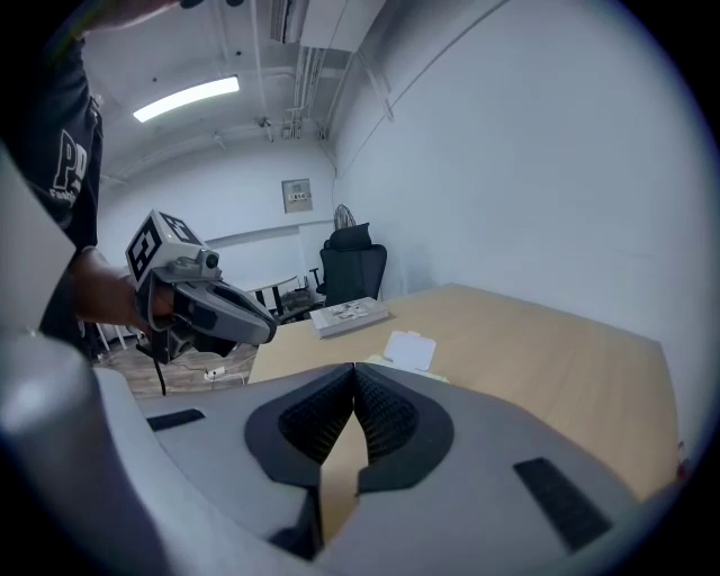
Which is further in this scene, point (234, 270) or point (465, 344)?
point (234, 270)

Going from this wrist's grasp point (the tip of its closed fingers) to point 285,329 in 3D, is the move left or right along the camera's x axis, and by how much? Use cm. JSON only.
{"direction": "left", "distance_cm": 28.0}

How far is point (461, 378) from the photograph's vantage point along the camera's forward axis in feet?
0.975

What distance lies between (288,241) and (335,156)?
1.662 meters

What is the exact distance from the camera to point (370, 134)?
4.592 ft

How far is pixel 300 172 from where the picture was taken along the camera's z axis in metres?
2.507

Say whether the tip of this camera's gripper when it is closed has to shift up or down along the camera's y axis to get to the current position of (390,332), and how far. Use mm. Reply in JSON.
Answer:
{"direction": "down", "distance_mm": 107}

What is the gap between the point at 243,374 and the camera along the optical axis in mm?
1419

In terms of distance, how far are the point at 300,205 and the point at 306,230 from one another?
0.433m

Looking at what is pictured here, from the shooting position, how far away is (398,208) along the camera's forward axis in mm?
1325

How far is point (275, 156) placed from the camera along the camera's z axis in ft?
7.503

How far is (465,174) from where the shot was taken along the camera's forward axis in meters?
0.697

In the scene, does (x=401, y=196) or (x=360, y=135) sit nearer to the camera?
(x=401, y=196)

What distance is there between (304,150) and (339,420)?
11.376ft

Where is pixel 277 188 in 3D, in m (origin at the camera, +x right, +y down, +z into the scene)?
(-1.325, -1.558, 2.431)

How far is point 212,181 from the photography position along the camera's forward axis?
199.5cm

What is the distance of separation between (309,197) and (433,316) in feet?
9.288

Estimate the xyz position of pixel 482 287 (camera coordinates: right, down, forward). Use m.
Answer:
(0.639, 0.024, 0.756)

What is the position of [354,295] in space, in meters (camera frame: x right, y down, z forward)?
(-0.018, 0.084, 1.122)

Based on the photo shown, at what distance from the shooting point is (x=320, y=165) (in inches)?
101.99

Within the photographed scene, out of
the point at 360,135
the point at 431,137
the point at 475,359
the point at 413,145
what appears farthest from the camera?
the point at 360,135

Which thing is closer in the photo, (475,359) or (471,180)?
(475,359)

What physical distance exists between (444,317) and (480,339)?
164mm

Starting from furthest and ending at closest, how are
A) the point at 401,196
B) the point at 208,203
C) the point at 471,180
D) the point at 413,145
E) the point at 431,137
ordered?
the point at 208,203, the point at 401,196, the point at 413,145, the point at 431,137, the point at 471,180

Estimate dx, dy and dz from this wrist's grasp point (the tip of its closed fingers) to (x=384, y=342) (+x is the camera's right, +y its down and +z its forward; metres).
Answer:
(0.085, 0.123, 0.370)

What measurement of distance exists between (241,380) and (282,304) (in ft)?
4.526

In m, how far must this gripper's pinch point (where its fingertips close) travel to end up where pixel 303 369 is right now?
0.361
